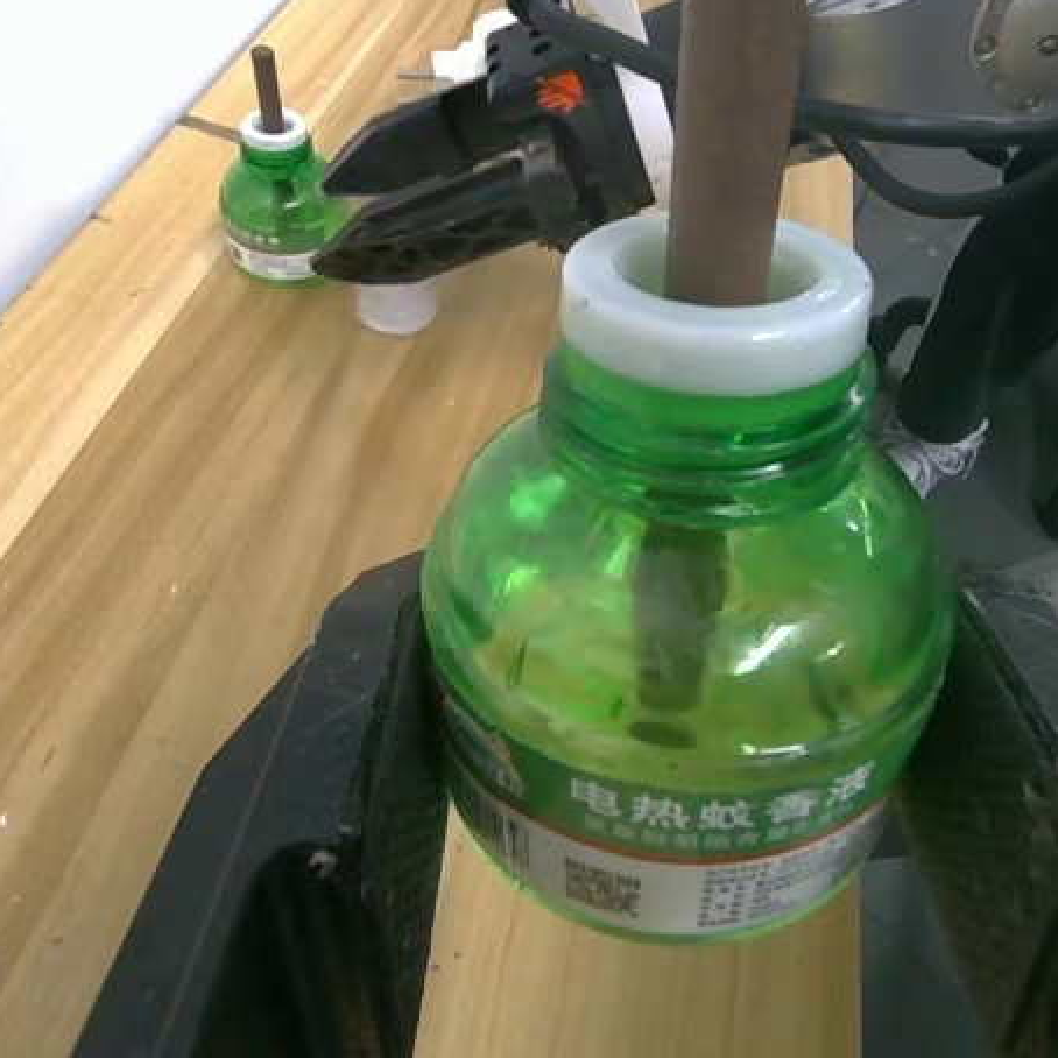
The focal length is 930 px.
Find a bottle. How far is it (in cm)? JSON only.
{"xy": [690, 593], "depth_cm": 6.4}
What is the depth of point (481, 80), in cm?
27.1
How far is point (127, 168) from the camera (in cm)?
36.1
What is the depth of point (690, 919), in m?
0.070
